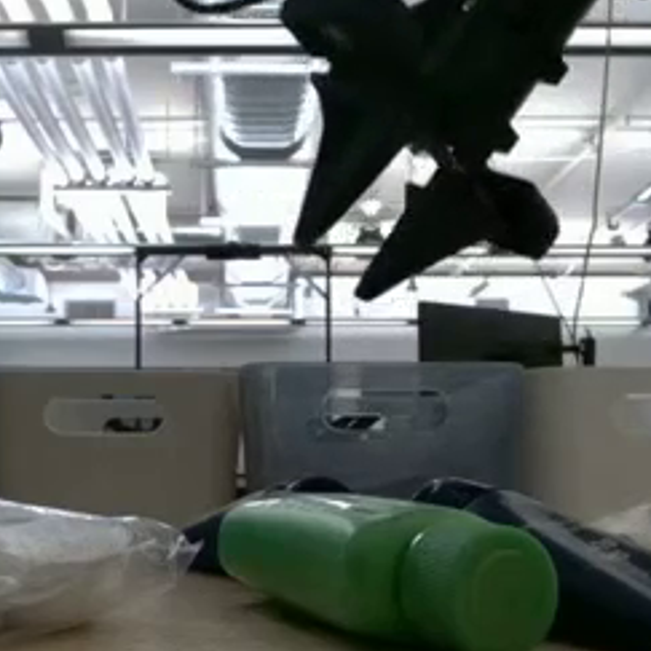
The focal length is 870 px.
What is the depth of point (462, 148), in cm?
42.2
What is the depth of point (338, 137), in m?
0.41
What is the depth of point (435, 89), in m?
0.40
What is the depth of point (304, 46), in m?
0.40
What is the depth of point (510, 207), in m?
0.47
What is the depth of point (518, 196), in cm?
44.8
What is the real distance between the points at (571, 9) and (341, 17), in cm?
13.0
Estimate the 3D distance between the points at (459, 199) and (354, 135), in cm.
7.2
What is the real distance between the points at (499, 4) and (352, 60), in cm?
7.6
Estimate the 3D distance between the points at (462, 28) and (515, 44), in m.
0.03
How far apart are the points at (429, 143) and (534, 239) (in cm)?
7.7
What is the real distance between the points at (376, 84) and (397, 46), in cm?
1.7
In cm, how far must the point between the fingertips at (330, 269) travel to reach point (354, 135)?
6.5
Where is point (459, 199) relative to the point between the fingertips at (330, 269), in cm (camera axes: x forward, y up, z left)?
1.0, 3.6, -6.5
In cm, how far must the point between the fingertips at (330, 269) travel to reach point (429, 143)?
7.8
